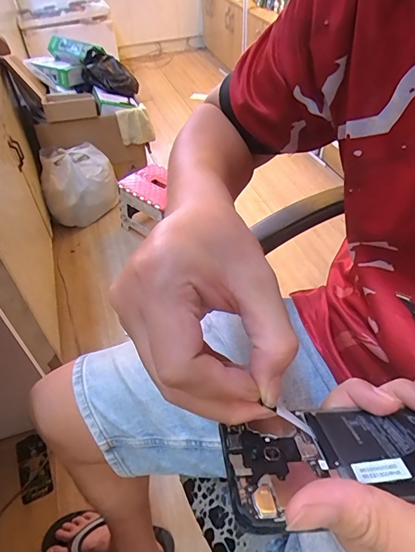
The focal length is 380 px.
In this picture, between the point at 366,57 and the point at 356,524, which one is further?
the point at 366,57

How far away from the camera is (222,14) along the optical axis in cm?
244.7

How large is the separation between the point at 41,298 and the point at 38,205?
1.172 ft

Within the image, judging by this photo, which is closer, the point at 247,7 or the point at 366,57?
the point at 366,57

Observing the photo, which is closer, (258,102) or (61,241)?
(258,102)

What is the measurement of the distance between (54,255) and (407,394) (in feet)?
4.480

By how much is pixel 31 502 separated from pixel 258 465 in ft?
3.049

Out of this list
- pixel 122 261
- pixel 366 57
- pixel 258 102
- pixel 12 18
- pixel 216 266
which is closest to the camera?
pixel 216 266

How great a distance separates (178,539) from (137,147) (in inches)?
58.17

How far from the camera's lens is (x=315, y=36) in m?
0.280

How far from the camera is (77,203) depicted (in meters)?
1.514

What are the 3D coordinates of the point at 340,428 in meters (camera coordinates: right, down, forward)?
(0.074, 0.085, 0.212)

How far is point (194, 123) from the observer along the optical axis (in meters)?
0.389

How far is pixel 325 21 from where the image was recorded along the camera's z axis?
10.67 inches

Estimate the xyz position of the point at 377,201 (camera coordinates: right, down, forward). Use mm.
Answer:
(125, -55, 280)

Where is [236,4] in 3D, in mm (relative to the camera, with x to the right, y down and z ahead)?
(179, -1665, 2321)

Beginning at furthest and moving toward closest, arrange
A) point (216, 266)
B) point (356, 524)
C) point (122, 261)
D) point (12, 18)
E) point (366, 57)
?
point (12, 18) > point (122, 261) > point (366, 57) > point (216, 266) > point (356, 524)

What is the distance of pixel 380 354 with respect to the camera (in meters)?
0.322

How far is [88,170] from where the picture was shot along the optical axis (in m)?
1.504

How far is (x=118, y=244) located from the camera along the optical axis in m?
1.503

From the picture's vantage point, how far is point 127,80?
1681 mm

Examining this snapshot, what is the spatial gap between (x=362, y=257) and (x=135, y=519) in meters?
0.587

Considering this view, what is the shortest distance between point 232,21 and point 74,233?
1.756m
